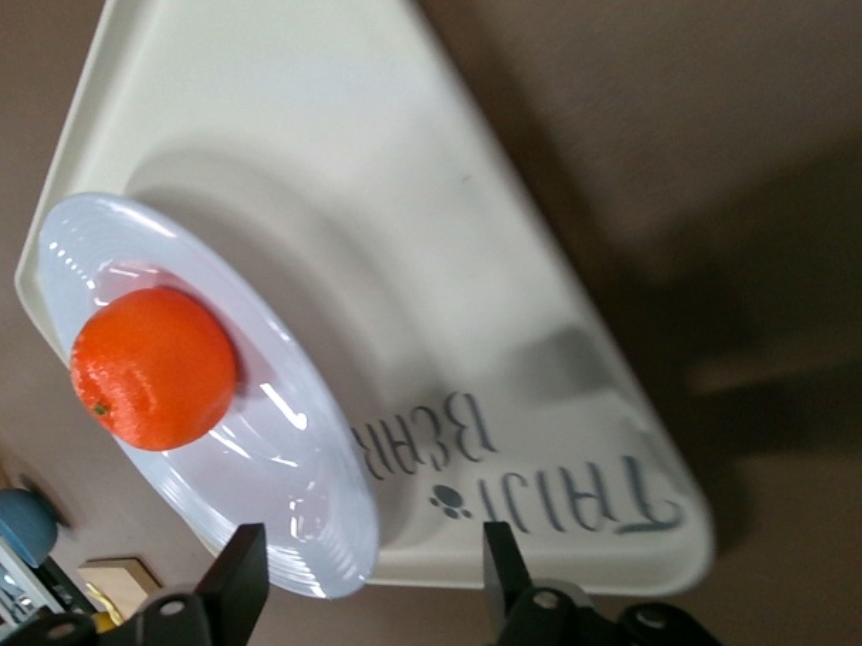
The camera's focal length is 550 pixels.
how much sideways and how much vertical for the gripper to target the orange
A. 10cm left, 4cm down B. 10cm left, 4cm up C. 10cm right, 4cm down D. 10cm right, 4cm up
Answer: B
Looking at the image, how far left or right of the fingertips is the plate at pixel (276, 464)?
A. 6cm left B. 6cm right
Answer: A
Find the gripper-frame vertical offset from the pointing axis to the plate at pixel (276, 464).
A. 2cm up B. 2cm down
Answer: B
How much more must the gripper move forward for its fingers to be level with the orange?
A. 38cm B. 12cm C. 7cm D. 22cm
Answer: C
